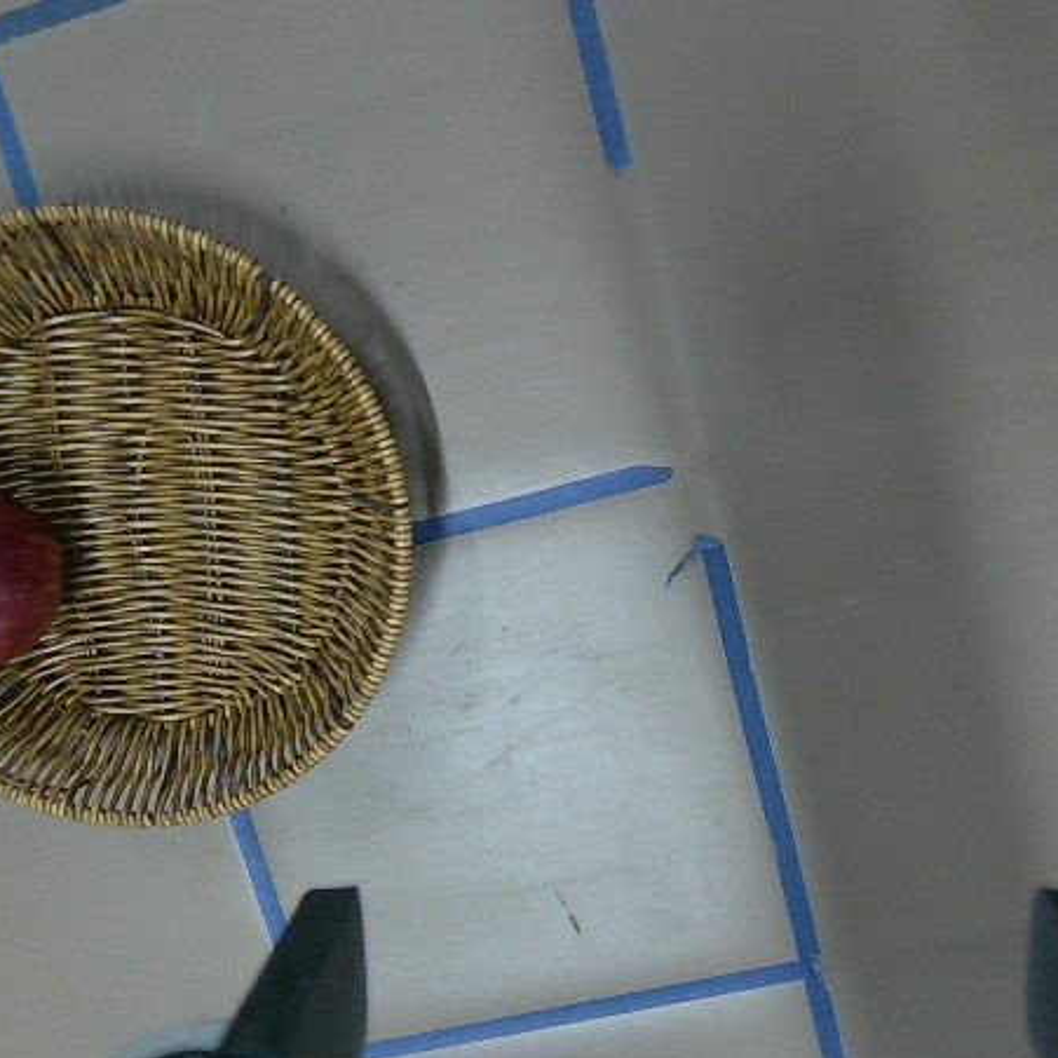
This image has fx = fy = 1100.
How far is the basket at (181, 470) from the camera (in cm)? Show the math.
Real span ≈ 25.3 cm
Edge pixels: (119, 209), (119, 824)
Span in pixels = 824 - 209 = 615 px
Distance from the camera = focal length · real span / span in pixels = 1100 · 25.3 / 615 = 45.3 cm
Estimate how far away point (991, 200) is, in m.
0.424
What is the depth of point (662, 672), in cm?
47.6
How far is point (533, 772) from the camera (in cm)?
49.0
